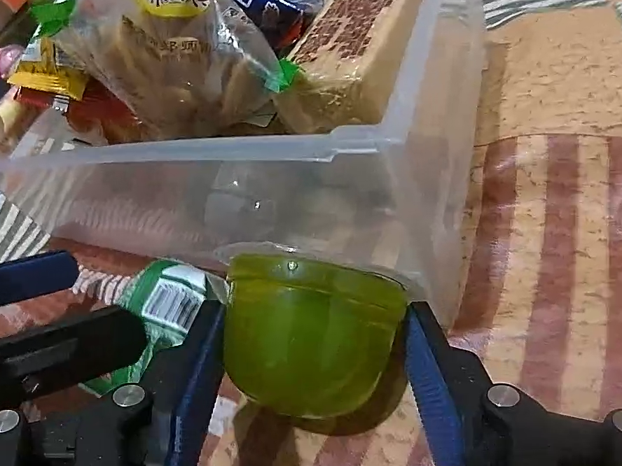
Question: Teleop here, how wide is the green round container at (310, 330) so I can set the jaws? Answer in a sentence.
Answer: Measured across, the green round container at (310, 330) comes to 4.3 cm.

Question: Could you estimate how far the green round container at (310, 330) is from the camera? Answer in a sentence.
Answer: The distance from the camera to the green round container at (310, 330) is 10.1 cm.

